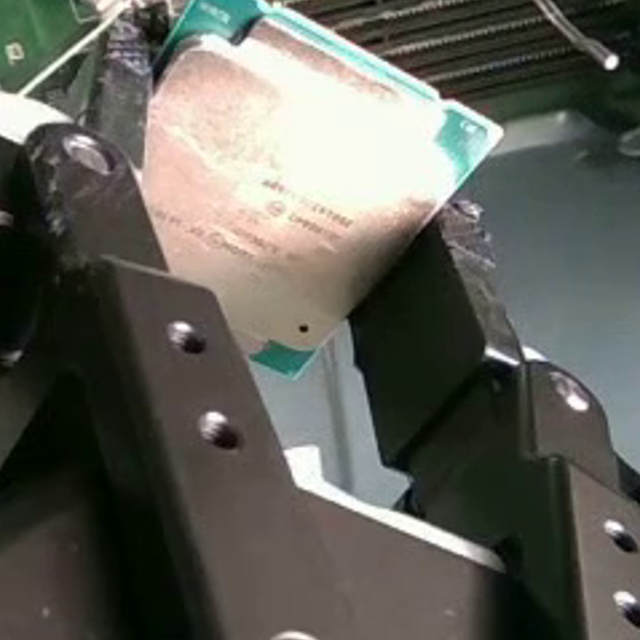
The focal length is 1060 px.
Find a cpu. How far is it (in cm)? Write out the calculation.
Location: (301, 188)
Edge pixels: (147, 112), (397, 253)
Size in the image = √((397 - 147)² + (253 - 112)²) = 287 px
True size ≈ 3.9 cm
Depth = focal length × true size / size in the image = 1060 × 3.9 / 287 = 14.4 cm
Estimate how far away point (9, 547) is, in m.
0.072
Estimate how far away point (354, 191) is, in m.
0.142
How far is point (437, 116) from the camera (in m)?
0.140
